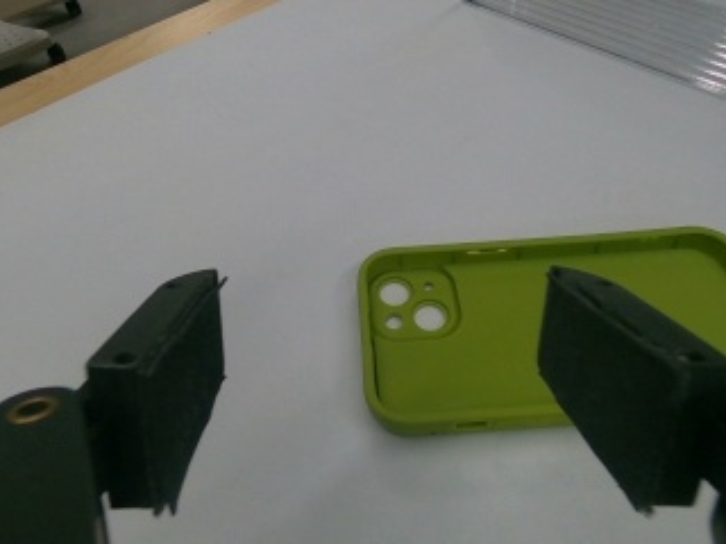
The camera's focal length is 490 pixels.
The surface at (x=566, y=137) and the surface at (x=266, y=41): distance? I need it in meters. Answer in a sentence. The actual distance between the surface at (x=566, y=137) and the surface at (x=266, y=41) is close to 0.216 m.
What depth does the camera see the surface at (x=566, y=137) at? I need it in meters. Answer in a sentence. From where the picture was taken, the surface at (x=566, y=137) is about 0.266 m away.
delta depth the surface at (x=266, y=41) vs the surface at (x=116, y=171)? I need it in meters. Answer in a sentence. The depth gap between the surface at (x=116, y=171) and the farther surface at (x=266, y=41) is 0.080 m.
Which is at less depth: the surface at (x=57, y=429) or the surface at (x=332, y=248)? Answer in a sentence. Out of the surface at (x=57, y=429) and the surface at (x=332, y=248), closest to the camera is the surface at (x=57, y=429).
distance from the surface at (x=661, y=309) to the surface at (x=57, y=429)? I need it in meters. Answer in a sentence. The Euclidean distance from the surface at (x=661, y=309) to the surface at (x=57, y=429) measures 0.209 m.
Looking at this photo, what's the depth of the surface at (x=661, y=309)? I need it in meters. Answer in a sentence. The camera sees the surface at (x=661, y=309) at a depth of 0.199 m.
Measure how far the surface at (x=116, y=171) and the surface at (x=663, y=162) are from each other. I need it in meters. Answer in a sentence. The vector from the surface at (x=116, y=171) to the surface at (x=663, y=162) has a length of 0.287 m.
